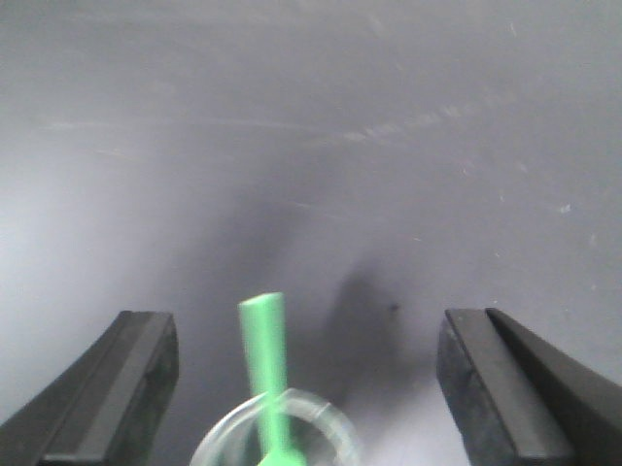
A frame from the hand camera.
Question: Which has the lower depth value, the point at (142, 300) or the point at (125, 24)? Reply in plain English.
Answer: It's the point at (142, 300).

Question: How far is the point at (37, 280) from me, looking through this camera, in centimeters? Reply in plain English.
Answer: It's 21.1 cm away.

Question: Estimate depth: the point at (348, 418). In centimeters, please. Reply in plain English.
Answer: I'd say 19.6 cm.

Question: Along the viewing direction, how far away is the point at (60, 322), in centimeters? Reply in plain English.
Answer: About 20.5 cm.

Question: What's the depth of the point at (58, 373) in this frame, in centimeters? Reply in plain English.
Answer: 19.9 cm, roughly.

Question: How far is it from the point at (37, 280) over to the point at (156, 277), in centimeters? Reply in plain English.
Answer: Close to 5.1 cm.

